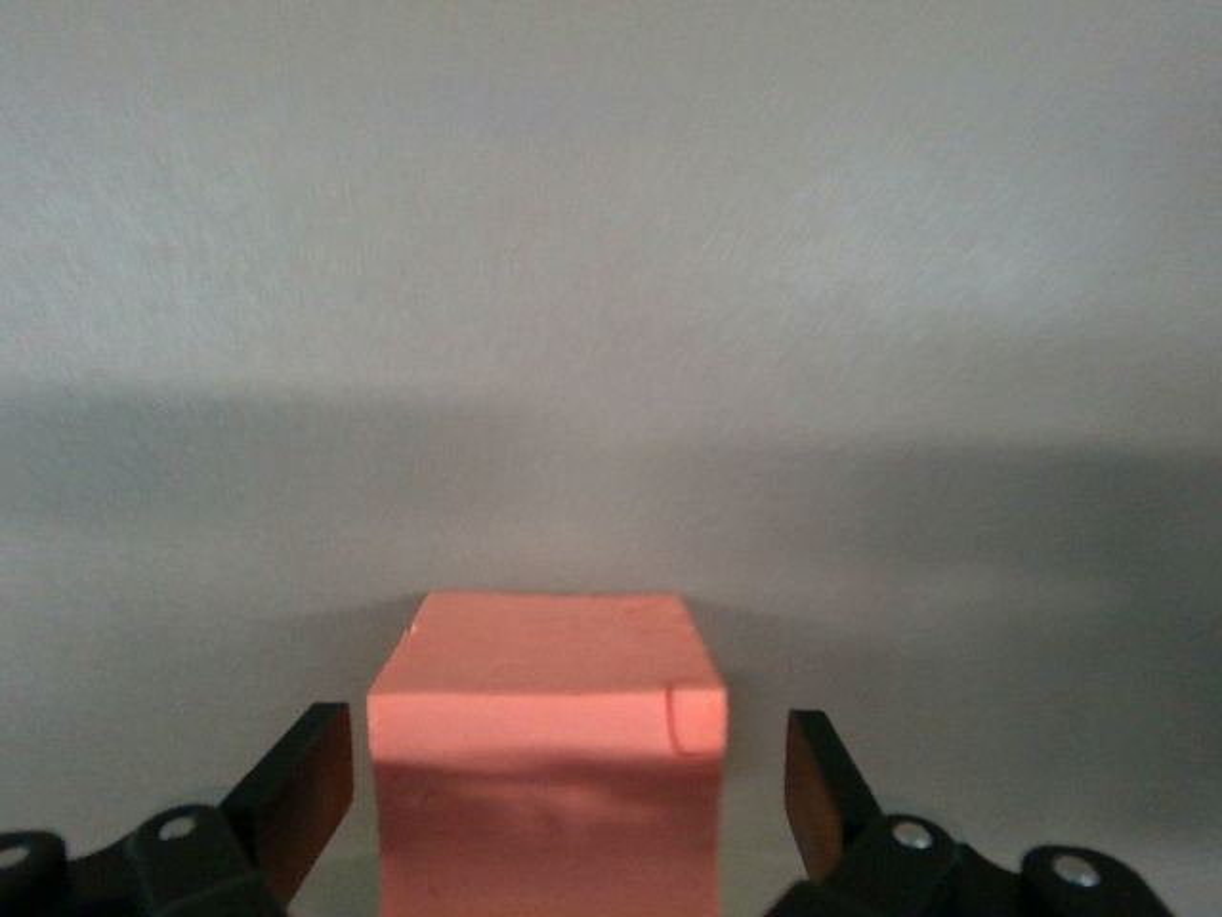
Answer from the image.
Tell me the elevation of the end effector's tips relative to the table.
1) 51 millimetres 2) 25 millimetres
2
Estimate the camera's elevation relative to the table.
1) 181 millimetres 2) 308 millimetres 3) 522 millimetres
1
